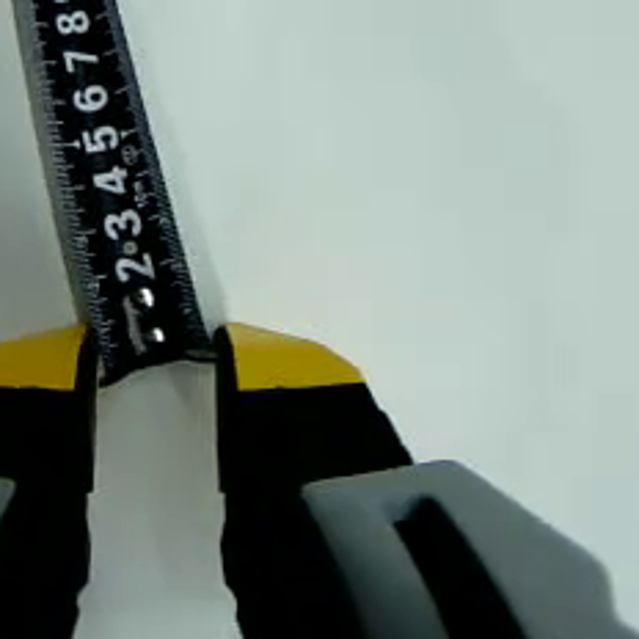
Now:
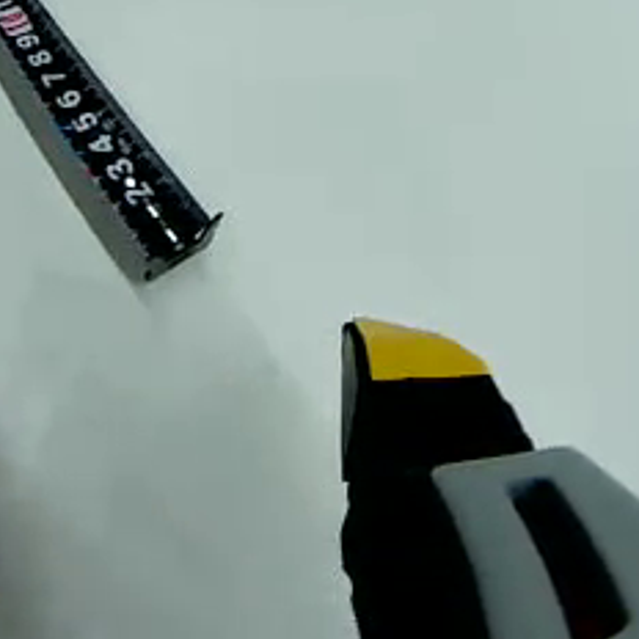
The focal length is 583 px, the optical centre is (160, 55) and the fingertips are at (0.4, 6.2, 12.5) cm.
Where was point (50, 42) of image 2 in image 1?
[94, 3]
